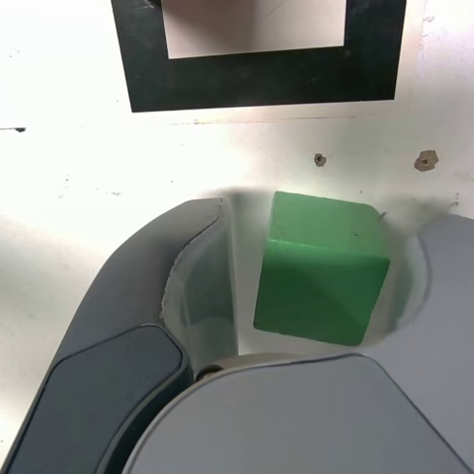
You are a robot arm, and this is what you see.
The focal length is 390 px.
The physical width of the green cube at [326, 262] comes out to 3.8 centimetres.
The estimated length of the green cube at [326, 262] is 5.4 centimetres.
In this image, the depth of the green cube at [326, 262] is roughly 12.0 centimetres.
